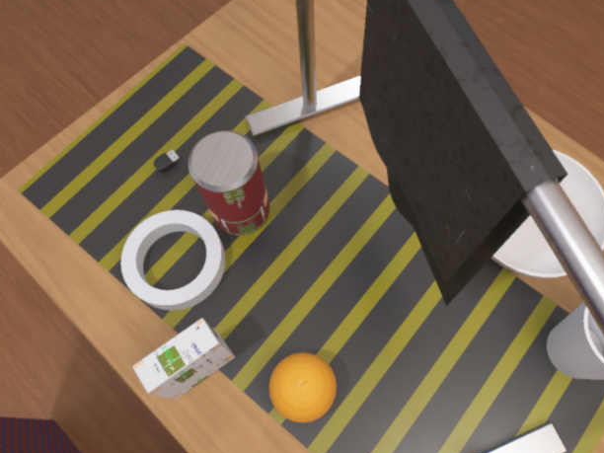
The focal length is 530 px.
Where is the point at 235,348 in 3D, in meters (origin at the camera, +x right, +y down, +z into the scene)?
(-0.070, 0.128, 0.554)

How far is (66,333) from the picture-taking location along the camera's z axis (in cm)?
133.7

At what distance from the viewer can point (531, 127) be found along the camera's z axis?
232 millimetres

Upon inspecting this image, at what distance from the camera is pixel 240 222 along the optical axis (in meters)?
0.562

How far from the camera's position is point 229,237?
23.64 inches

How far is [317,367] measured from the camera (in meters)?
0.490

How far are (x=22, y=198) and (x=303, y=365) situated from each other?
39.4 centimetres

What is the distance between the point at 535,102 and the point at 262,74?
1.135 metres

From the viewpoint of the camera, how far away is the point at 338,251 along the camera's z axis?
588 mm

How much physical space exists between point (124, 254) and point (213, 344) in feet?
0.564

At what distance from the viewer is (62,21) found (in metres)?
1.713

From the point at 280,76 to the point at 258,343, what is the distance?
34.3 centimetres

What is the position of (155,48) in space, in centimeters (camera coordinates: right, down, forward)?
(-45.6, -55.3, 165.7)

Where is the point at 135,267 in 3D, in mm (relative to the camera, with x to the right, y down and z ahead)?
(-176, 44, 567)

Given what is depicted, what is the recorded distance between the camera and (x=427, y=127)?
0.958 feet

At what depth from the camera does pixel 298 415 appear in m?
0.481
